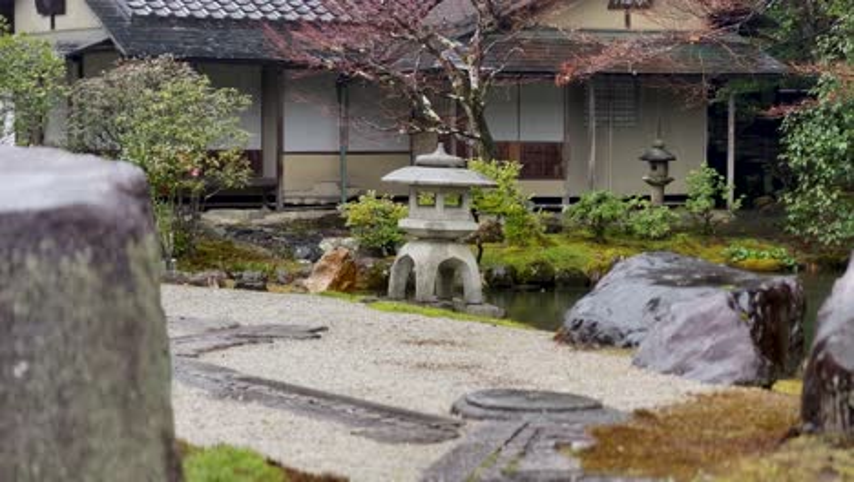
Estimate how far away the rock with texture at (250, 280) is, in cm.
1831.2
